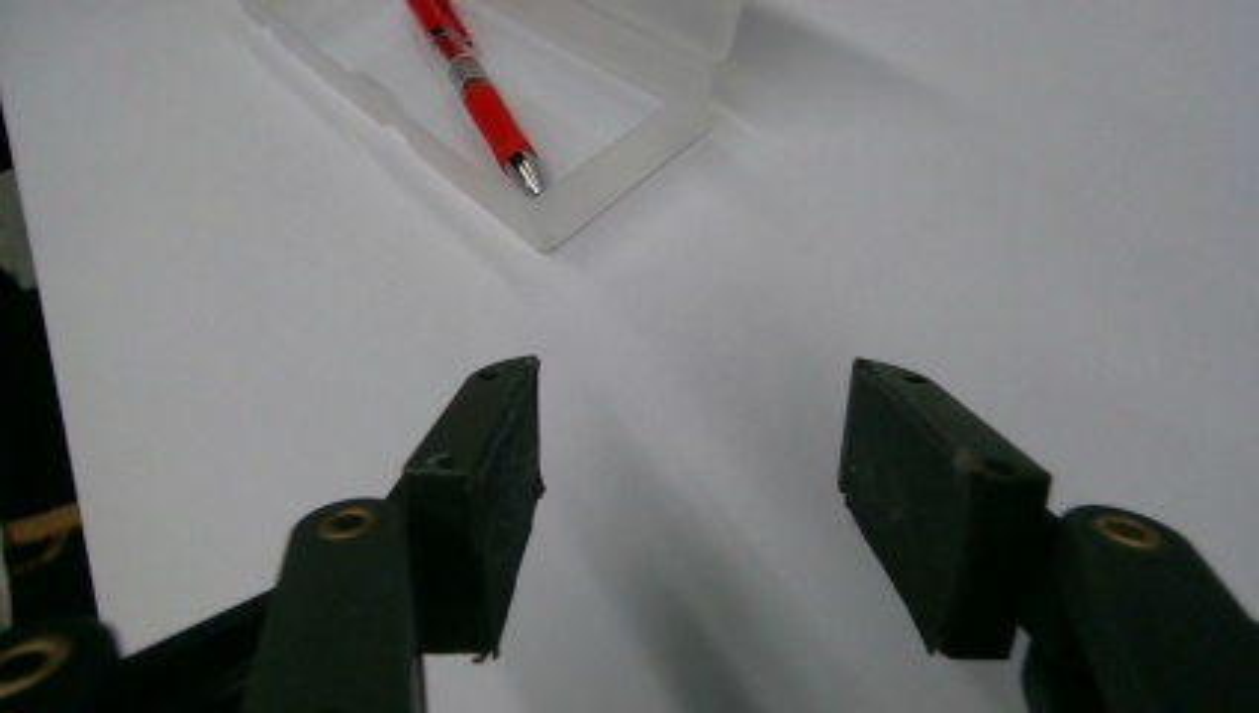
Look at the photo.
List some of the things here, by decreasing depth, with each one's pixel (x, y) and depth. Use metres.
- clear plastic box: [607, 93], 0.215 m
- red pen: [509, 147], 0.190 m

